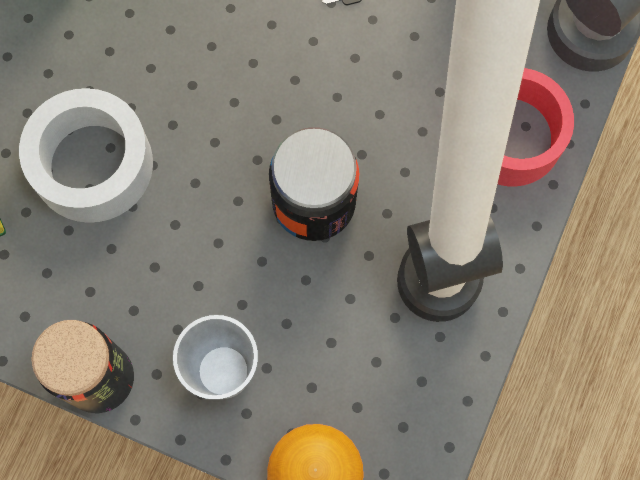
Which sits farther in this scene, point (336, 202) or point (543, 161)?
point (543, 161)

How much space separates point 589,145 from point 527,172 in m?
0.087

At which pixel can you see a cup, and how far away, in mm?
(215, 357), 965 mm

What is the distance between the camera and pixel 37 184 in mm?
958

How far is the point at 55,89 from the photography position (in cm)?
103.2

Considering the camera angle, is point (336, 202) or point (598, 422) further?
point (598, 422)

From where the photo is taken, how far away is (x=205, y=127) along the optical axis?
1.023 meters

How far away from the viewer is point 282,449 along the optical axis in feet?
2.920

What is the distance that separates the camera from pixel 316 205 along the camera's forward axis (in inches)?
35.37

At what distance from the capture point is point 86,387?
837 mm

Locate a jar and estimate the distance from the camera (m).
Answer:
[314,183], 0.903 m

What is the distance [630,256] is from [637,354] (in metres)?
0.162

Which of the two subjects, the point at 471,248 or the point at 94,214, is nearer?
the point at 471,248

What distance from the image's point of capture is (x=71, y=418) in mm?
1740

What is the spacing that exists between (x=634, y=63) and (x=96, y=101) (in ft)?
3.919

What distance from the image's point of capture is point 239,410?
0.957 metres

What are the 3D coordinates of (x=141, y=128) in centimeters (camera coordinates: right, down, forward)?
(-15.7, -9.8, 97.2)

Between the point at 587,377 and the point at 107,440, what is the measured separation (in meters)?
0.766

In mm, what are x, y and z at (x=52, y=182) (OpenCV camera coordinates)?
(-232, -50, 958)
